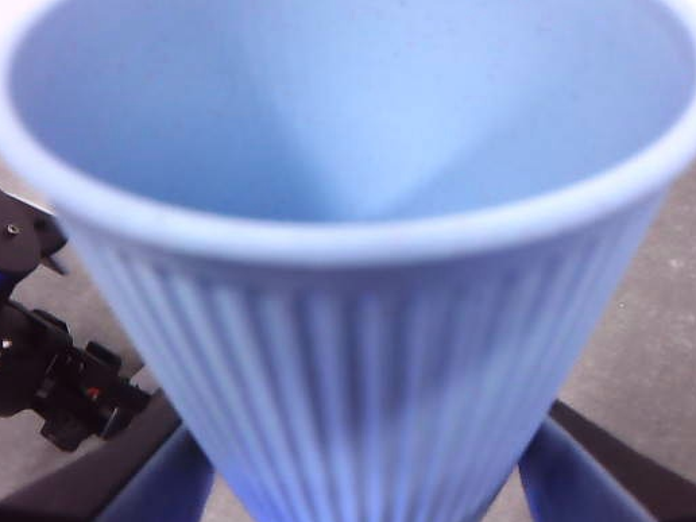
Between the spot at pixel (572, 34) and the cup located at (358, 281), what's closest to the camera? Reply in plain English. It's the cup located at (358, 281).
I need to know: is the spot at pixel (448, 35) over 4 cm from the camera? Yes
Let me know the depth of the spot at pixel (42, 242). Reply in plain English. Roughly 35.8 cm from the viewpoint.
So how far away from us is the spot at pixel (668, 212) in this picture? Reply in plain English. The camera is 56.7 cm from the spot at pixel (668, 212).
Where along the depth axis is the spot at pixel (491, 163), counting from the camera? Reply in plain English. 10.4 cm from the camera.
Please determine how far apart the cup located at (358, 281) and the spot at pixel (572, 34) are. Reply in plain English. Close to 5.8 cm.
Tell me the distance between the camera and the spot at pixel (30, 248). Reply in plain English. Estimated at 33.7 cm.
